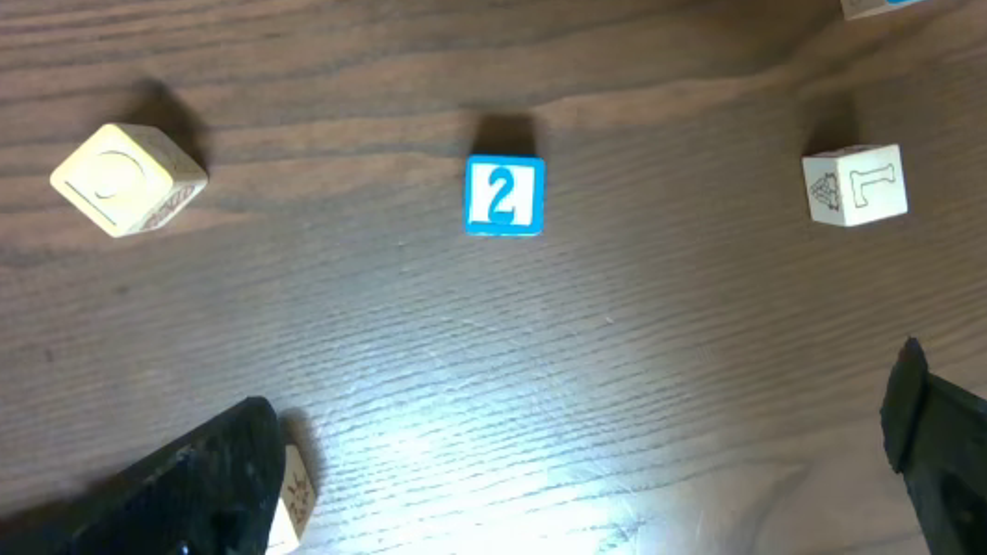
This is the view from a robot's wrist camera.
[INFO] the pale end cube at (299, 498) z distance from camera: 0.244 m
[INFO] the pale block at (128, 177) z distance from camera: 0.209 m
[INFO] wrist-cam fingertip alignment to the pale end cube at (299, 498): left 0.112 m, down 0.135 m
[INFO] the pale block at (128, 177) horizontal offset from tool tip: left 0.156 m
